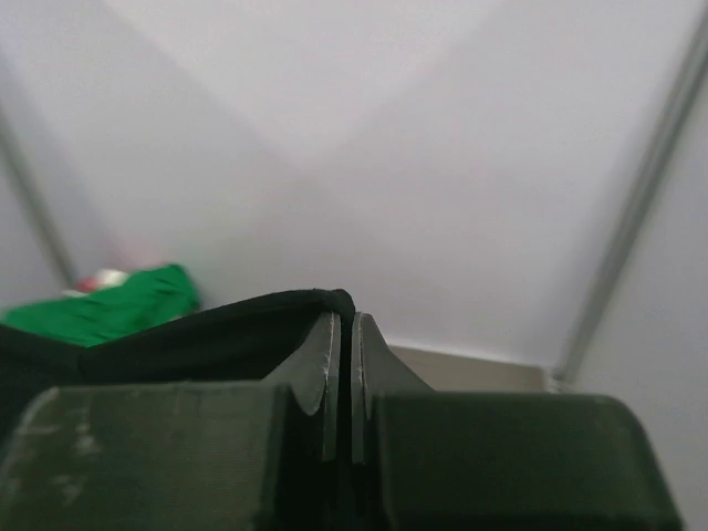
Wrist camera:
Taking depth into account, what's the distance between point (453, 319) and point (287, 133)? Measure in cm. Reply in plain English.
Measured point to point, point (453, 319) and point (287, 133) are 50.1 centimetres apart.
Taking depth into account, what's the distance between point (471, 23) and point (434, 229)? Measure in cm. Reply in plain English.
Measured point to point, point (471, 23) and point (434, 229) are 34.0 centimetres apart.
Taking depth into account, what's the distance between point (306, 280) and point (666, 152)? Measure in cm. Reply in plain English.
Measured point to point, point (306, 280) and point (666, 152) are 67.8 centimetres apart.
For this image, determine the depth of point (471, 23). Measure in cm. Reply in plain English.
From the lens, point (471, 23) is about 59.4 centimetres away.
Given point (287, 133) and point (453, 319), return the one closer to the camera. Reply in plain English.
Of point (287, 133) and point (453, 319), the lower depth value goes to point (287, 133).
